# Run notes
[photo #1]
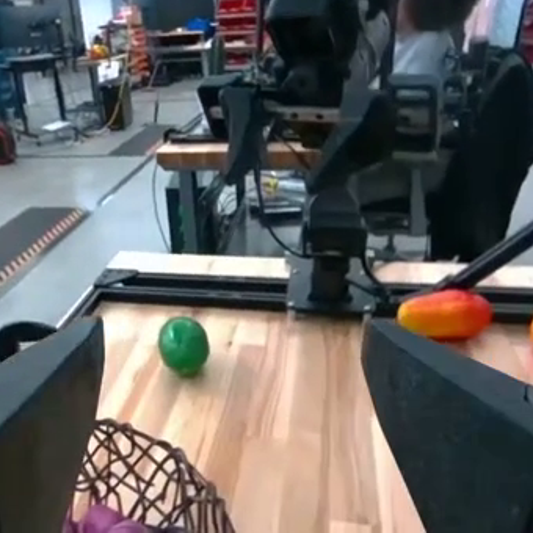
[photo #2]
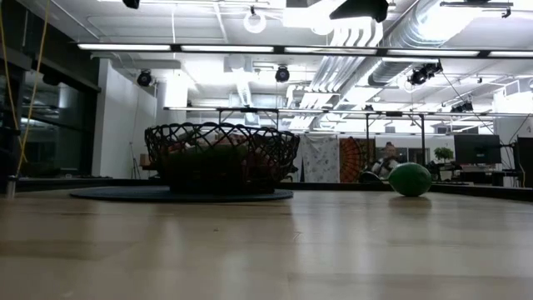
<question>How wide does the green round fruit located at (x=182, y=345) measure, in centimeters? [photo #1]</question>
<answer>6.5</answer>
